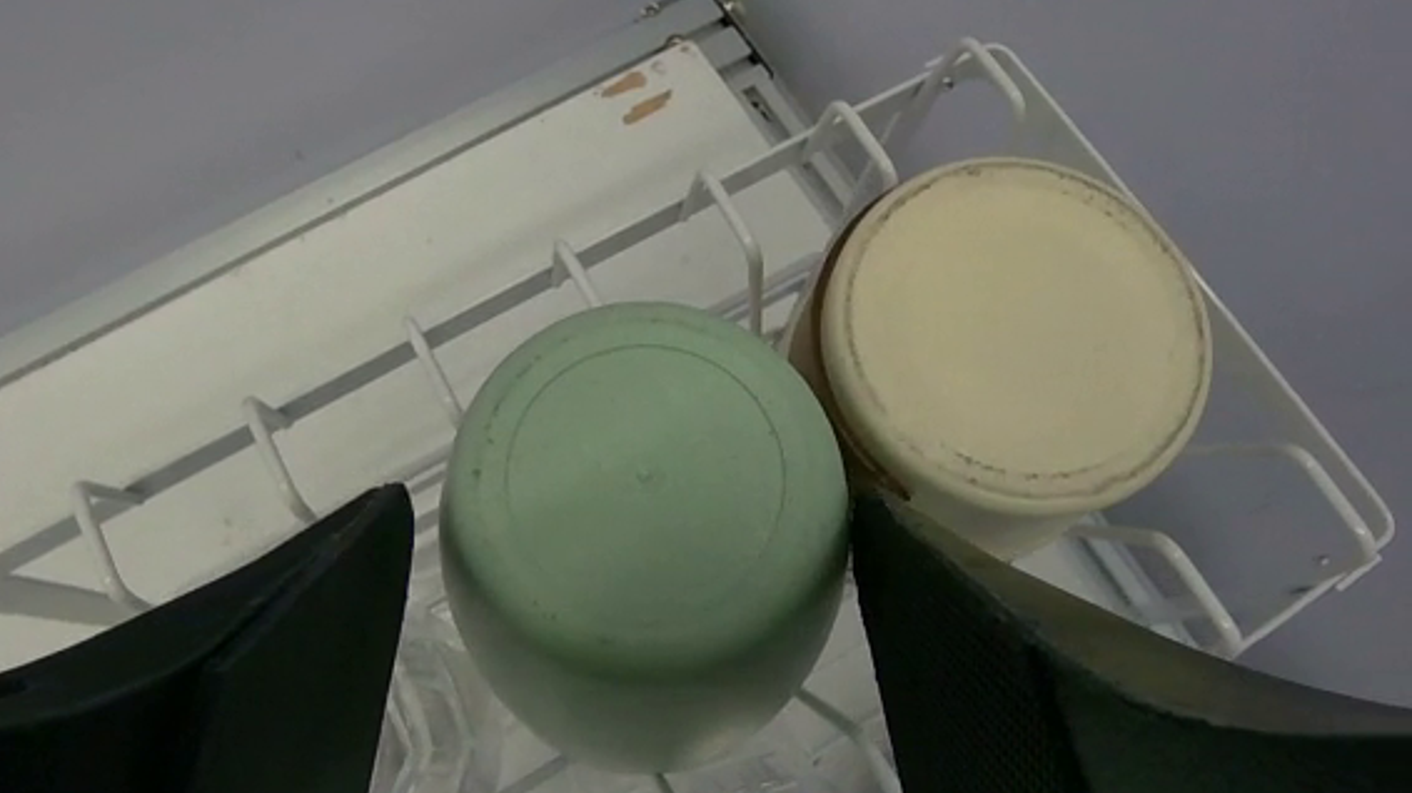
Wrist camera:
Query: Vertically in the frame, which direction is the pale green tumbler near (647, 502) from the upside-down beige tumbler near (1014, 340): down or up?
a) down
b) up
Result: a
Query: If the robot picked up the pale green tumbler near (647, 502), which horizontal direction would it need to carry it to reach the upside-down beige tumbler near (1014, 340)?
a) right
b) left
Result: a
Query: With the gripper camera view in mind, would the pale green tumbler near (647, 502) be wider than 0.03 metres?
a) No
b) Yes
Result: b
Query: In the robot's view, is the upside-down beige tumbler near (1014, 340) wider than 0.03 metres?
a) No
b) Yes
Result: b
